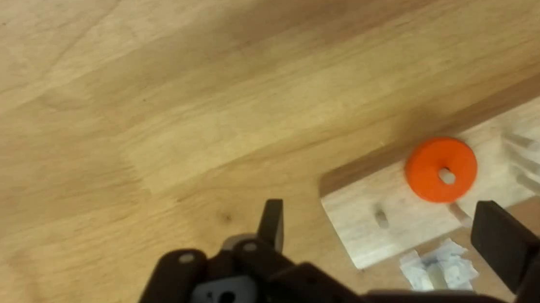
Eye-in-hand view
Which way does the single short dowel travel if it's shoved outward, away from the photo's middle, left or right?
Right.
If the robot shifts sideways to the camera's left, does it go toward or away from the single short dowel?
Away from.
